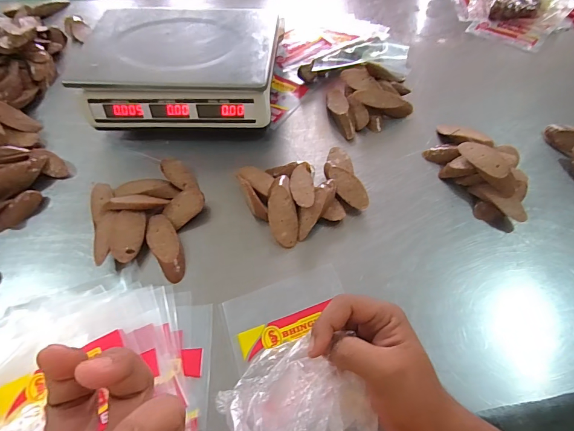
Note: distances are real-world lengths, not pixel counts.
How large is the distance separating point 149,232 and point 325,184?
260mm

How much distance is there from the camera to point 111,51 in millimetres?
618

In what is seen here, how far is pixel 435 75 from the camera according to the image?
2.189 ft

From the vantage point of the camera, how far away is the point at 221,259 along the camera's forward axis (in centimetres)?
50.1

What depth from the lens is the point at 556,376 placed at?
0.38 metres

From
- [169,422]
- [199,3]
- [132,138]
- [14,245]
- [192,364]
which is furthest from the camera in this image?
[199,3]

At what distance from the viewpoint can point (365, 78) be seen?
0.64 meters

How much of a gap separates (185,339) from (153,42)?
499 mm

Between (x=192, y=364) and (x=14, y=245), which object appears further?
(x=14, y=245)

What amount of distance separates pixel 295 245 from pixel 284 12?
0.63 metres

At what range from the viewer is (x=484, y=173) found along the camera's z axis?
0.48m

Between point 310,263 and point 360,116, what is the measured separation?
0.942 feet

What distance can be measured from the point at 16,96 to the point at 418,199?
0.77m

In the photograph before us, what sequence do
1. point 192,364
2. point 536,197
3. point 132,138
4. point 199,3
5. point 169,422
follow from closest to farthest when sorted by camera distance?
point 169,422, point 192,364, point 536,197, point 132,138, point 199,3

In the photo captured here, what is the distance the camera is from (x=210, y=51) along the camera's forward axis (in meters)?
0.61

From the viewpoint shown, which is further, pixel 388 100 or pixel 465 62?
pixel 465 62

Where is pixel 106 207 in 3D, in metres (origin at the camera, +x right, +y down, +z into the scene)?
(-0.260, -0.012, 0.536)

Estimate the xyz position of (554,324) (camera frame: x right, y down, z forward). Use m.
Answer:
(0.332, 0.135, 0.406)

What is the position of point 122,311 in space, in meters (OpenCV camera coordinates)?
(-0.204, 0.120, 0.457)

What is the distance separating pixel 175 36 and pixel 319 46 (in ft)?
0.96

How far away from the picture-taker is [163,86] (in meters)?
0.59

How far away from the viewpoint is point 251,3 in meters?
0.94

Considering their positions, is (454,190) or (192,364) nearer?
(192,364)
